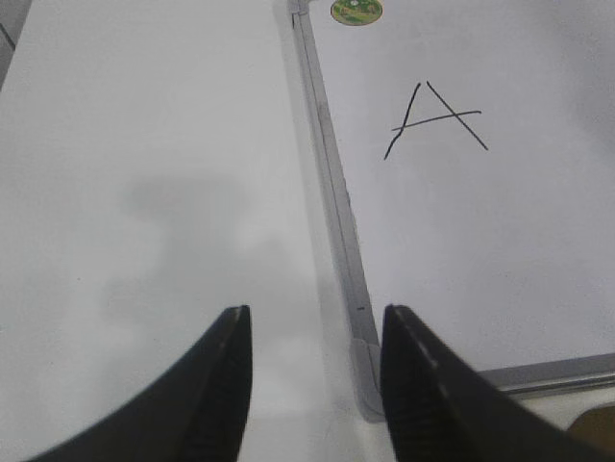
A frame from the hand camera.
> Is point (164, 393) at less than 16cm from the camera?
yes
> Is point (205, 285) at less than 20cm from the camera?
no
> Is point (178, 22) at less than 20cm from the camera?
no
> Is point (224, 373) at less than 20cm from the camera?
yes
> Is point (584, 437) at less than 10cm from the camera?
no
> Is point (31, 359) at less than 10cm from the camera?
no
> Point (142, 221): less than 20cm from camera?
no
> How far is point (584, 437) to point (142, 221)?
approximately 36.6cm
